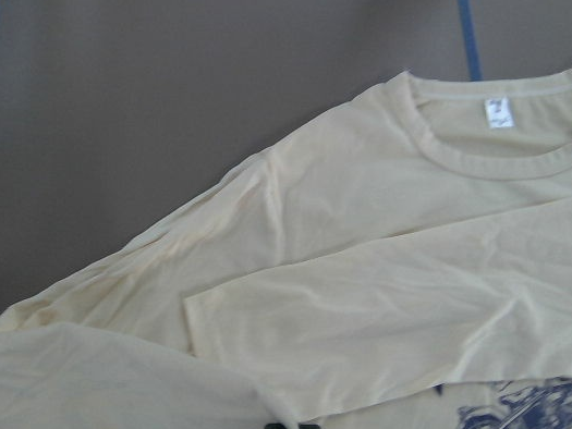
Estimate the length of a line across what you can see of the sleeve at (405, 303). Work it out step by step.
Physical size ≈ 10.7 cm
Endpoints: (392, 238), (424, 389)
Apparent size = sqrt((424 - 392)^2 + (389 - 238)^2) = 154 px
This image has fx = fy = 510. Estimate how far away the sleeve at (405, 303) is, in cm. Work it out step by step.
Depth = focal length * physical size / apparent size = 510 * 10.7 / 154 = 35.4 cm
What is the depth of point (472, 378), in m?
0.345
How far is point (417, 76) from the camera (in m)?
0.418
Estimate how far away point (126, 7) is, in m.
0.420
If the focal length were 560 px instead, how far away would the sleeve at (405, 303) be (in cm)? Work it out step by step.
Depth = focal length * physical size / apparent size = 560 * 10.7 / 154 = 38.9 cm
